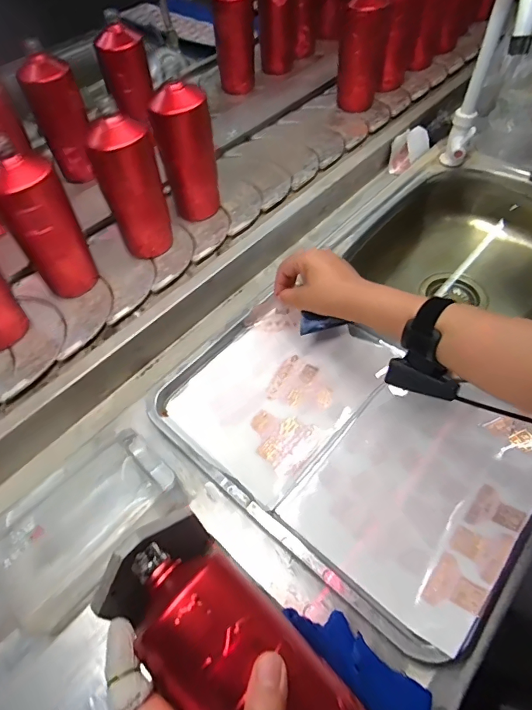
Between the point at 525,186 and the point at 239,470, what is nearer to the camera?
the point at 239,470

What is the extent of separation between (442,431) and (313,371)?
157 millimetres

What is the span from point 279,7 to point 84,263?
2.306 feet

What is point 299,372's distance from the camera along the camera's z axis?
0.534m

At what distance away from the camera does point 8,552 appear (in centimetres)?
38.9

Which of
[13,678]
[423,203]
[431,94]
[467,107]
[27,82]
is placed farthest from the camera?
[431,94]

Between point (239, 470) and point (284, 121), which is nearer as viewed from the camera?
point (239, 470)

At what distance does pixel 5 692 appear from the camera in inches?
14.93

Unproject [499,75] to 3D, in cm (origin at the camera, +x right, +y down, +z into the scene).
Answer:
(42.0, -50.6, 77.3)

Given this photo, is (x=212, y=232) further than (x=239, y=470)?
Yes

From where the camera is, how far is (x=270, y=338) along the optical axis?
568 millimetres

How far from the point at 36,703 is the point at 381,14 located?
1.051 metres

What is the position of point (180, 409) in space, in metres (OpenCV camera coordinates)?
(-0.100, 0.063, 0.511)

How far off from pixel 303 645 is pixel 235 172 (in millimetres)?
681

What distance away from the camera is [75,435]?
54.8cm

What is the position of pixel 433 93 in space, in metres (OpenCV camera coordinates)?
(0.360, -0.566, 0.922)

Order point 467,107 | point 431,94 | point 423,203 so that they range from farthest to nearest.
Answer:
point 431,94
point 423,203
point 467,107

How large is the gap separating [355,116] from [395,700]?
0.887 metres

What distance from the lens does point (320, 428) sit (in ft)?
1.611

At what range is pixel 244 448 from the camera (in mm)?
481

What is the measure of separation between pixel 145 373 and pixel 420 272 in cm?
54.5

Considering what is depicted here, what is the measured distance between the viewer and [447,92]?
88.5cm

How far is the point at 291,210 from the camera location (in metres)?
0.683
